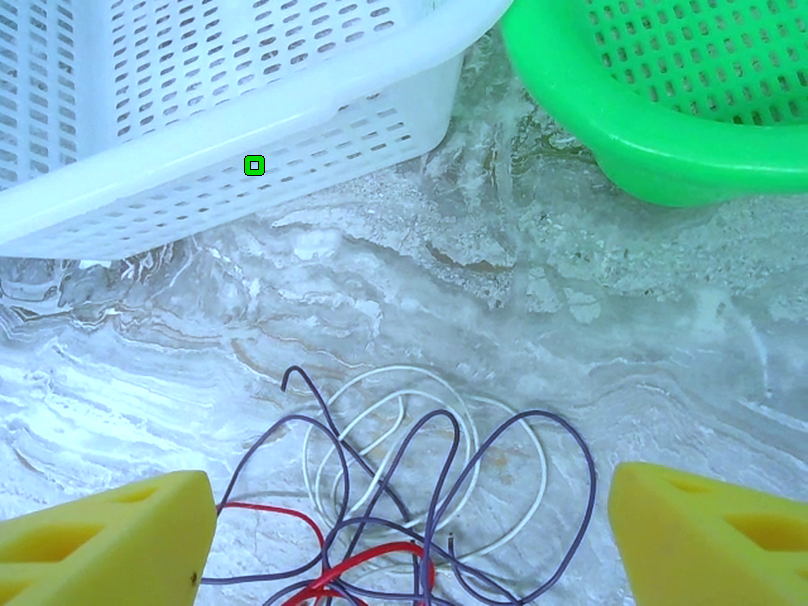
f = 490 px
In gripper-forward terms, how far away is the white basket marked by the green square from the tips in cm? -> 11.2
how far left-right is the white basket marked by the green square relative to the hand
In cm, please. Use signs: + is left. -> +5.5
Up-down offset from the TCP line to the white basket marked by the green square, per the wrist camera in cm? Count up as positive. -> +4.1
